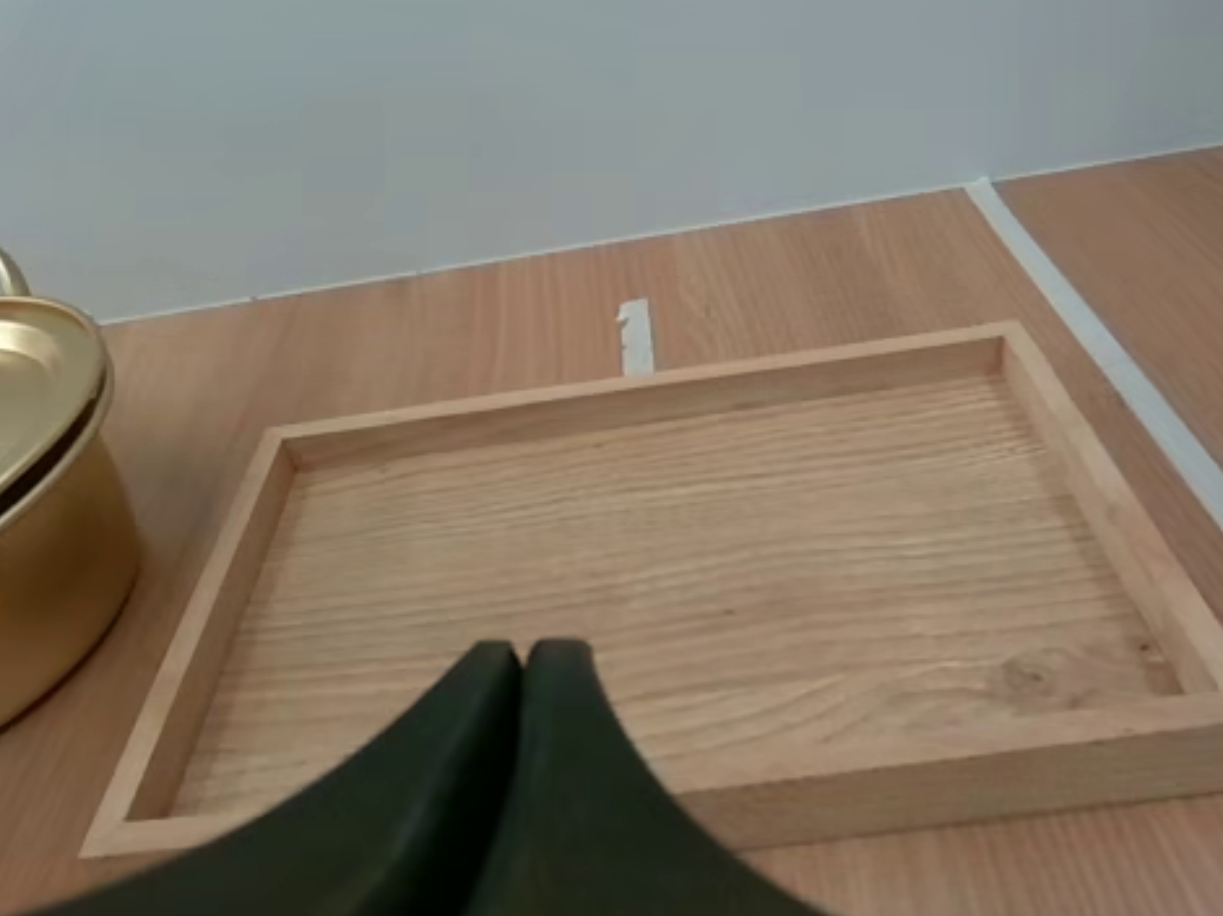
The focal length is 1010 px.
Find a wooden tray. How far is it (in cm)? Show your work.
Pixel: (870, 584)
Opposite edges: (159, 672), (1169, 550)
Size in the image = √((1169 − 159)² + (672 − 550)²) = 1017 px
Physical size ≈ 26.1 cm
Depth = focal length × physical size ÷ size in the image = 1010 × 26.1 ÷ 1017 = 25.9 cm
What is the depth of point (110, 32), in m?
0.411
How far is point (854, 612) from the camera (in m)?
0.266
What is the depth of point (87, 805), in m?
0.265
